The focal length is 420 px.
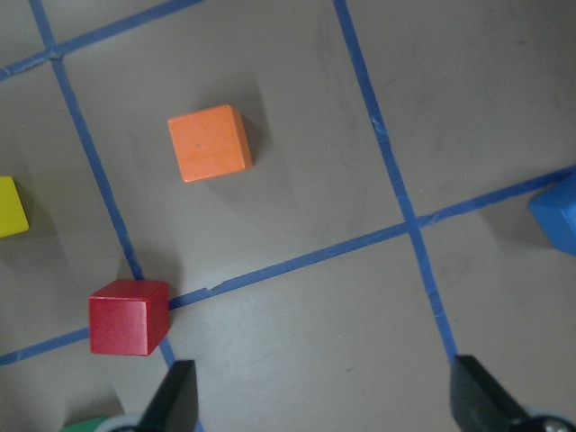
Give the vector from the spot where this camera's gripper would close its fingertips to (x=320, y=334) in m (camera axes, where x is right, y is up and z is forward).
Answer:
(0.014, -0.050, 0.220)

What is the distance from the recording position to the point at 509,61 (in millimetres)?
345

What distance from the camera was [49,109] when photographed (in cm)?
36.2

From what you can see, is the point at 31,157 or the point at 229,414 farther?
the point at 229,414

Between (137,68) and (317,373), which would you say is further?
(317,373)

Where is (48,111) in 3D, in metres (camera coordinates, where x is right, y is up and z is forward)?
(-0.214, 0.089, 0.362)

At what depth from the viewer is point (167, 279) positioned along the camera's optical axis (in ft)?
1.24

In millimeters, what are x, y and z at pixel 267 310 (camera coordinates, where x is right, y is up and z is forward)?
(-23, -88, 378)

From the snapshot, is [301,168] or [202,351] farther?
[202,351]

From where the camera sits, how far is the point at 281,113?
0.36 m

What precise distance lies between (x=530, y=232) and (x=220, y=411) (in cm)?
32.5

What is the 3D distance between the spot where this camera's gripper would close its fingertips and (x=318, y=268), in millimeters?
213

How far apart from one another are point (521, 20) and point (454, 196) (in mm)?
154

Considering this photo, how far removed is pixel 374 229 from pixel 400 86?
123 millimetres

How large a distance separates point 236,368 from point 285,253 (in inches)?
4.68

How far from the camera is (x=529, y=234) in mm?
362

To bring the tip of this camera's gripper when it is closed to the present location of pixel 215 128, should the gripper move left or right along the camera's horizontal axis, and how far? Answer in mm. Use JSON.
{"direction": "left", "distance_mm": 69}

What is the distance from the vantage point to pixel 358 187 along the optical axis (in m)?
0.36

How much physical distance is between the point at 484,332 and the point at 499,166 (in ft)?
0.49

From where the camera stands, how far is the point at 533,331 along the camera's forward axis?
0.37 meters

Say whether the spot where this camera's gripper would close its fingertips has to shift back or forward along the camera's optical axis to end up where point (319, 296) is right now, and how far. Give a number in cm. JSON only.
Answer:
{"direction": "forward", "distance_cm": 21.5}

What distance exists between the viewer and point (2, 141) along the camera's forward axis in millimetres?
367

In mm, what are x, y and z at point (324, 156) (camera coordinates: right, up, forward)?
(27, 49, 359)

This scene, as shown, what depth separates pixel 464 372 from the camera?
0.13 metres

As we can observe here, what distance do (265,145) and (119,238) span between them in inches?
6.16
